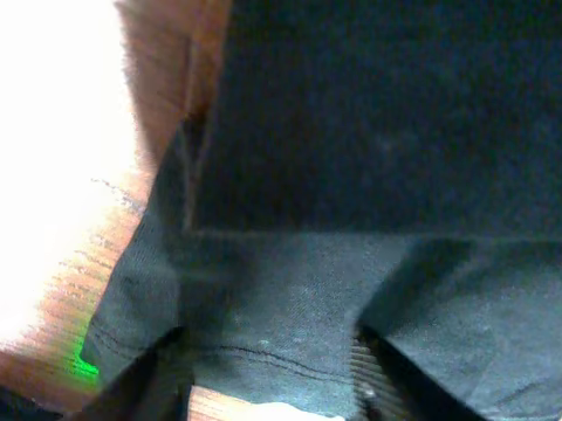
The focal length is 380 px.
Operator: In terms of distance from the camera, does point (166, 252) exceed point (342, 364)?
[A] No [B] Yes
Robot: A
Operator: Who's closer to the camera, point (34, 324) or point (295, 34)?
[A] point (295, 34) [B] point (34, 324)
Robot: A
Operator: please estimate depth for point (104, 310)
[A] 15.4 in [B] 31.1 in [C] 3.8 in [D] 7.6 in
Robot: C
Operator: How far back from the lens is point (408, 280)?
[A] 3.2 in [B] 1.7 in
Robot: A
Operator: need distance point (408, 280) to point (295, 34)
[A] 2.3 in [B] 3.7 in
Robot: A
Operator: Point (153, 259) closer than 5 in to the lens?
[A] Yes [B] No
Robot: A
